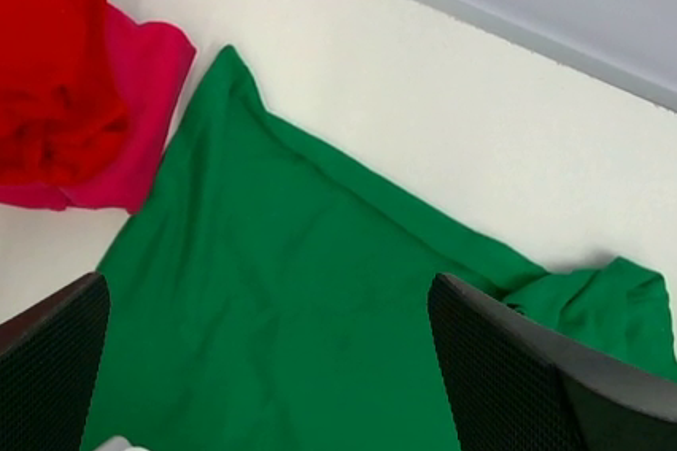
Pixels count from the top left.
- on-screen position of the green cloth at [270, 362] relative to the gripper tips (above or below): below
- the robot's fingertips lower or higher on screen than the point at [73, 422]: higher
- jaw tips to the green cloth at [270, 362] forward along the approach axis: 15.2 cm
